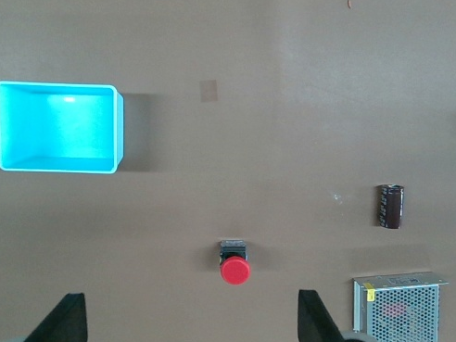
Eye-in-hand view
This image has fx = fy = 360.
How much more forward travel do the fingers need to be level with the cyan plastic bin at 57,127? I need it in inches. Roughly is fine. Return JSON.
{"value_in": 14}
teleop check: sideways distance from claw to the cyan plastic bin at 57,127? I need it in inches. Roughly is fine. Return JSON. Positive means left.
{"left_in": 9}
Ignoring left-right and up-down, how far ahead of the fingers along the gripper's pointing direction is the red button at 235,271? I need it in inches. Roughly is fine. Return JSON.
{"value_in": 12}
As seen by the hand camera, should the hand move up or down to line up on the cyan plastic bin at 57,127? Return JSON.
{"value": "up"}
